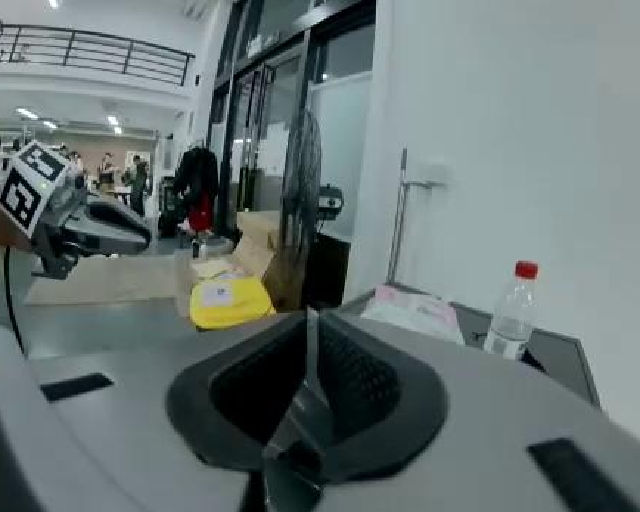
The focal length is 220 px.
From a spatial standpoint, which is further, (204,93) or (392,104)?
(204,93)

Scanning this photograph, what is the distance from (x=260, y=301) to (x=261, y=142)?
70.64 inches

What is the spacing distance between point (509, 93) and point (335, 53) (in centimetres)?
149.8

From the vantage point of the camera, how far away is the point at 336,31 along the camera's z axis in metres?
1.245

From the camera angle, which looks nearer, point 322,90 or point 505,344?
point 505,344

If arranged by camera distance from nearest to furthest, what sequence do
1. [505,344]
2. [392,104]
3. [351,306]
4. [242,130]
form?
[505,344] → [351,306] → [392,104] → [242,130]

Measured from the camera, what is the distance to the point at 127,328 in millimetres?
1318

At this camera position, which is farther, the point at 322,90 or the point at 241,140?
the point at 241,140

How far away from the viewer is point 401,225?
35.06 inches

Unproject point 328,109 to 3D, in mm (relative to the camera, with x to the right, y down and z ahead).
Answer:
(66, -1106, 1463)

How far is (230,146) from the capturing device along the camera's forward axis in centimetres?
269.3

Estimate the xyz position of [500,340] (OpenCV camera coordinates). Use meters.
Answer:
(0.251, 0.130, 0.268)

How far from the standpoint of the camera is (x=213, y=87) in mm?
2891

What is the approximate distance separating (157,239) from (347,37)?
11.497 feet

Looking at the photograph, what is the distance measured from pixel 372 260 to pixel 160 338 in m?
1.477

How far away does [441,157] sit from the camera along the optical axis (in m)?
0.755

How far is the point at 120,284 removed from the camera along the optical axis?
1.736 metres

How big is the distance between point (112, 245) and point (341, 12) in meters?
2.015

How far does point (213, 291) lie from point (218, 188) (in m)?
2.331

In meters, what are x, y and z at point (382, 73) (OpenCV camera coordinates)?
(0.308, -0.848, 0.809)

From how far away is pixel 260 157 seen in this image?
216.2cm

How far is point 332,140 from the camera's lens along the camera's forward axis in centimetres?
149.3

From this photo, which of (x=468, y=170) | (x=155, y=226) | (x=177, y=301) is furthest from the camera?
(x=155, y=226)
